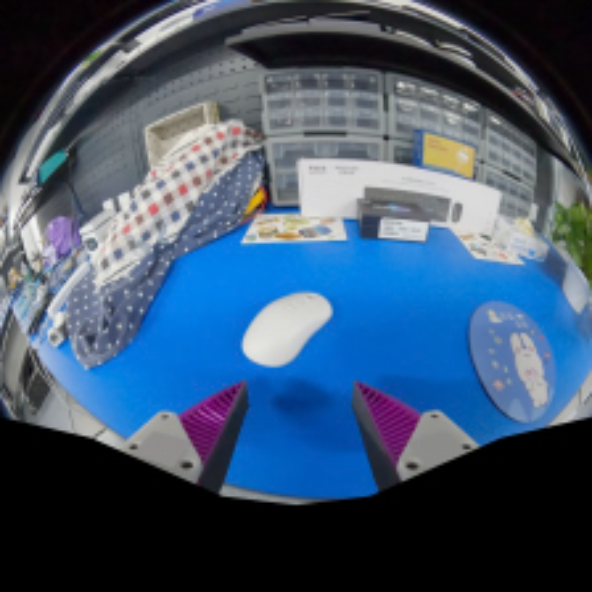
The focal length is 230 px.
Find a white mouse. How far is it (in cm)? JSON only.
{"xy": [281, 331], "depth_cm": 24.2}
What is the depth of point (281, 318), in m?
0.25
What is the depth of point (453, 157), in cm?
34.8
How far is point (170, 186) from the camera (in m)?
0.36
